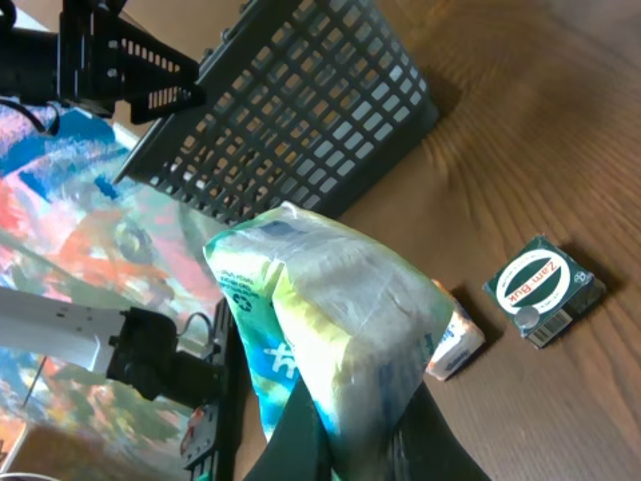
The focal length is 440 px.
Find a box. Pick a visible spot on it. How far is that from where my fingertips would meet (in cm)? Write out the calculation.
Where the fingertips would meet: pixel (343, 397), depth: about 9.5 cm
Box: pixel (542, 289), depth: about 31.4 cm
Forward = object depth - fingertip depth = 31.4 - 9.5 = 21.9 cm
Right of the fingertips: about 14.4 cm
Down from the fingertips: about 0.2 cm
Total distance = sqrt(forward^2 + right^2 + down^2) = sqrt(21.9^2 + 14.4^2 + 0.2^2) = 26.2 cm
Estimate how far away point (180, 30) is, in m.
0.852
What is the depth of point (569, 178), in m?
0.385
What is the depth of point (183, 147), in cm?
55.8
